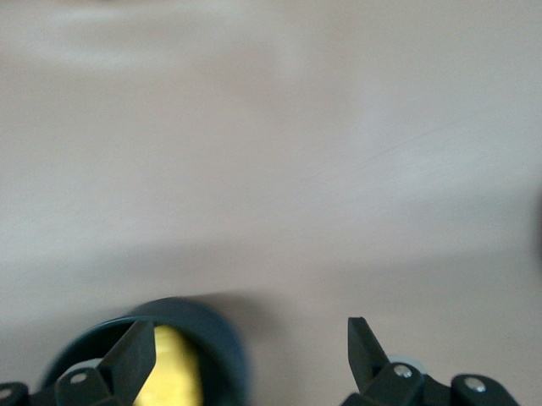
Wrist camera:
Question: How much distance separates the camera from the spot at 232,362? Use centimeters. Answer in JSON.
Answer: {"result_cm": 26.0}

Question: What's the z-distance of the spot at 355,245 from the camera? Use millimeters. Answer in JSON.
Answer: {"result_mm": 335}

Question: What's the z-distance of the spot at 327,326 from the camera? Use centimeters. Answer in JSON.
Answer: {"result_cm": 33.2}

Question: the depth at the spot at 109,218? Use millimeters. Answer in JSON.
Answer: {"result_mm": 338}

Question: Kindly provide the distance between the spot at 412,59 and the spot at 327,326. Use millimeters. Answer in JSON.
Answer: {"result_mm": 293}

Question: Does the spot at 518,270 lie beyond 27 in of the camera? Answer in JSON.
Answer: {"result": false}

